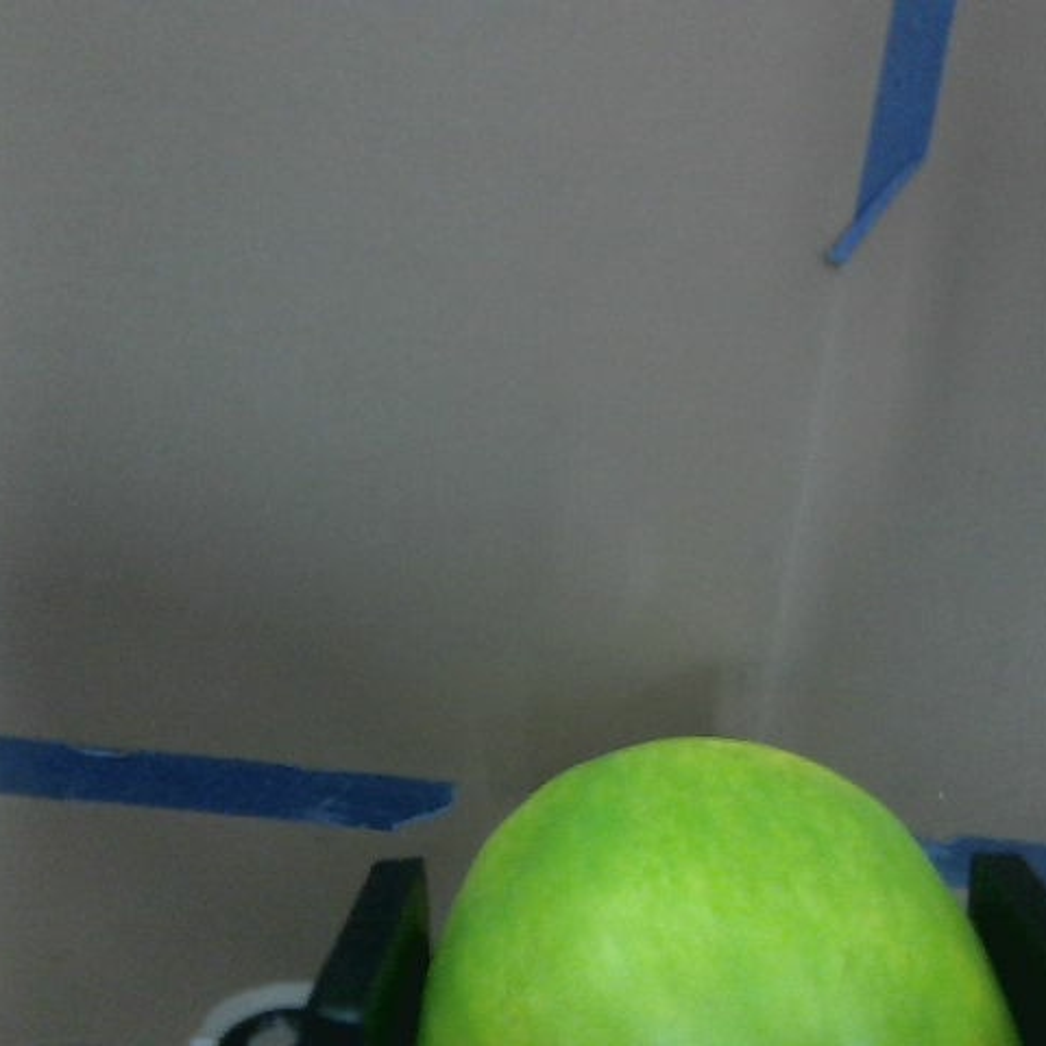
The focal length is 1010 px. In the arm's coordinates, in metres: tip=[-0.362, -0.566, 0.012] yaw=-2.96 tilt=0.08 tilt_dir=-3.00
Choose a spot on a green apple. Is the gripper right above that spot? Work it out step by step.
Green apple: pixel (691, 892)
Going straight down, the gripper lands at: (692, 889)
Error right in the image ≈ -0.003 m
Error up in the image ≈ 0.012 m
Image right, in the arm's axes = (cos(yaw), sin(yaw)) = (cos(-2.96), sin(-2.96)) = (-0.984, -0.181)
Image up, in the arm's axes = (-sin(yaw), cos(yaw)) = (0.181, -0.984)
Move = error right * image right + error up * image up = -0.003 * (-0.984, -0.181) + 0.012 * (0.181, -0.984) = (0.005, -0.011) m
Target = tip + move = (-0.362, -0.566) + (0.005, -0.011) = (-0.357, -0.577) m
Distance to move = sqrt(0.005^2 + (-0.011)^2) = 0.012 m
Lined up (within 0.02 m)? 0.012 < 0.02, so yes
